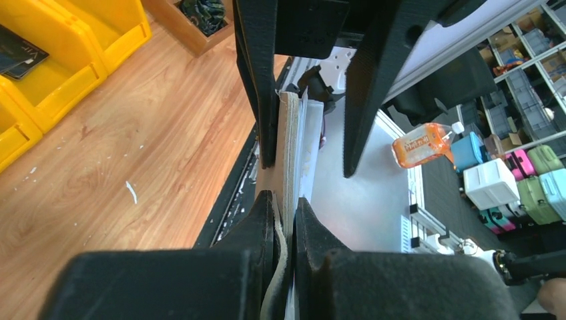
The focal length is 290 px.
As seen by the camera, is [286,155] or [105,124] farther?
[105,124]

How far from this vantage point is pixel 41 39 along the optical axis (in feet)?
1.201

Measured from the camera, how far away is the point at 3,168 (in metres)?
0.295

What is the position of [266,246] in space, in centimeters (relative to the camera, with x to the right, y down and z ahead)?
(-0.6, 2.4, 8.2)

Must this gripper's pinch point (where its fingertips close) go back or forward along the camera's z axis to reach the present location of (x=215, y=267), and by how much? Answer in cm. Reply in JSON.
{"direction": "back", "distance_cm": 11.6}

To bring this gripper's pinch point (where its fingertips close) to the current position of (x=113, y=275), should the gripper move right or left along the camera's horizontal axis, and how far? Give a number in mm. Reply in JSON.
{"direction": "left", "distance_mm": 19}

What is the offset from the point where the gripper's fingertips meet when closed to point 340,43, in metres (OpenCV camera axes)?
(0.033, -0.093, 0.029)

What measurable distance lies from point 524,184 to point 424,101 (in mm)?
2146

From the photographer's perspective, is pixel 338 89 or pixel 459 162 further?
pixel 459 162

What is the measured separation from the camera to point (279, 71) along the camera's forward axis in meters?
0.720

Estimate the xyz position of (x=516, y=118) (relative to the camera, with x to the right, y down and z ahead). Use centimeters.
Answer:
(323.8, -63.4, 403.9)

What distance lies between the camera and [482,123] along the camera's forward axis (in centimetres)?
427.2

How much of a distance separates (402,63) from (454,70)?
2.738 m

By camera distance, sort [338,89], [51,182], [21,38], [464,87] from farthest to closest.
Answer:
[464,87] > [338,89] > [21,38] > [51,182]

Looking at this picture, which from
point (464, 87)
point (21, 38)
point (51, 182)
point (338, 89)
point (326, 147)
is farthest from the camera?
point (464, 87)

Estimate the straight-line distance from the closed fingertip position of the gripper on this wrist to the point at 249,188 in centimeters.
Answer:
37.3

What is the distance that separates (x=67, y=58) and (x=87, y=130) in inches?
3.93

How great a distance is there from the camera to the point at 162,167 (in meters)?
0.429

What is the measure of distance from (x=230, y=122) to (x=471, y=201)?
3.894m

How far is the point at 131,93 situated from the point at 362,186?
21.81 inches

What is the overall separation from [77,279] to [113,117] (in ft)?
1.481

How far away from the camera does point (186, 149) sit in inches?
18.39

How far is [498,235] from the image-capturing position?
3680 millimetres

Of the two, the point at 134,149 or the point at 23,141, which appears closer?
the point at 23,141

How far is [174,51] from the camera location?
0.532 meters

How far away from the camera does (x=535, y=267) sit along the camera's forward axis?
76.8 cm

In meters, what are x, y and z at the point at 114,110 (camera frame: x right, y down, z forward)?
(-0.254, -0.077, 0.417)
